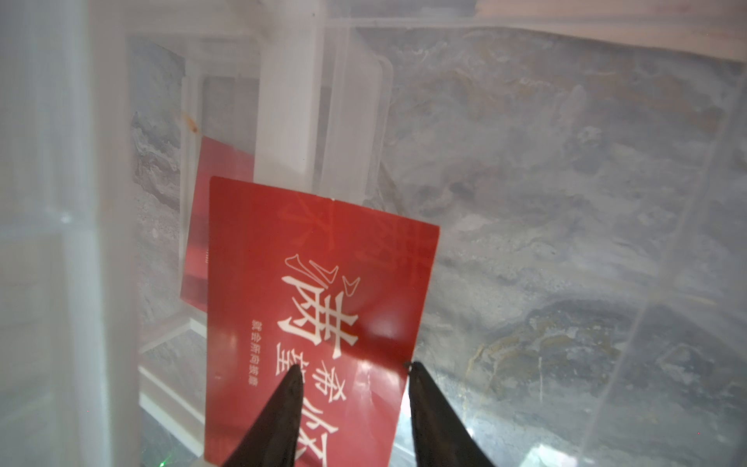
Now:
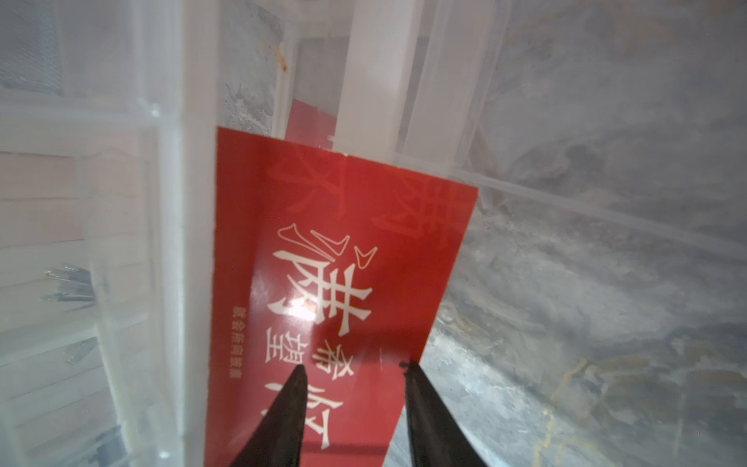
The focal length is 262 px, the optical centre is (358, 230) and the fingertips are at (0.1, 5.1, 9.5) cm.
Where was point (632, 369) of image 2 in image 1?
[510, 346]
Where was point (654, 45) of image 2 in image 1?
[494, 112]
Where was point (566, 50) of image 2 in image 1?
[441, 110]
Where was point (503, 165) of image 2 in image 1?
[407, 197]
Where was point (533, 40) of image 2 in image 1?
[417, 100]
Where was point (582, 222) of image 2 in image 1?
[466, 240]
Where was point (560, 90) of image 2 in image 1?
[440, 139]
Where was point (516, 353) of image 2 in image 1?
[434, 351]
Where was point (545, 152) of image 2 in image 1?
[436, 187]
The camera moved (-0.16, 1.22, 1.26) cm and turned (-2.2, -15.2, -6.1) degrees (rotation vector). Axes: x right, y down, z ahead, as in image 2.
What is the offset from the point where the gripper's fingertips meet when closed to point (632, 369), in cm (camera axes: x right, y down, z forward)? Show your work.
Same point in image 1: (510, 346)
Lens distortion: small
With the camera's turn undone = (510, 346) rotated by (2.2, 15.2, 6.1) degrees = (601, 380)
Shift in x = 601 − 632 = -31 px
Pixels from centre = 601 − 358 = 243 px
Depth = (focal length × move right − pixels from centre × move ahead) / shift = (262 × (-0.16) − 243 × 1.26) / (-31) = (-41.92 − 306.18) / (-31) = -348.1 / (-31) = 11.2 cm
Right of the camera ≈ 11.8 cm
Down from the camera ≈ 5.6 cm
From the fingertips = (right, down, depth) − fingertips = (11.8, 5.6, 11.2) − (0.1, 5.1, 9.5) = (11.7, 0.5, 1.7) cm
Would closing now pinch that exact spot? no
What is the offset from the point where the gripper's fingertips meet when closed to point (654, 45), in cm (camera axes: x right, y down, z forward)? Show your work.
Same point in image 1: (494, 112)
Lens distortion: small
With the camera's turn undone = (494, 112) rotated by (2.2, 15.2, 6.1) degrees = (620, 95)
Shift in y = 95 − 45 = 50 px
Pixels from centre = 95 − 230 = -135 px
Depth = (focal length × move down − pixels from centre × move ahead) / shift = (262 × 1.22 − (-135) × 1.26) / 50 = (319.64 − (-170.1)) / 50 = 489.74 / 50 = 9.8 cm
Right of the camera ≈ 11.1 cm
Down from the camera ≈ -6.4 cm
From the fingertips = (right, down, depth) − fingertips = (11.1, -6.4, 9.8) − (0.1, 5.1, 9.5) = (11.0, -11.5, 0.3) cm
Would closing now pinch that exact spot? no
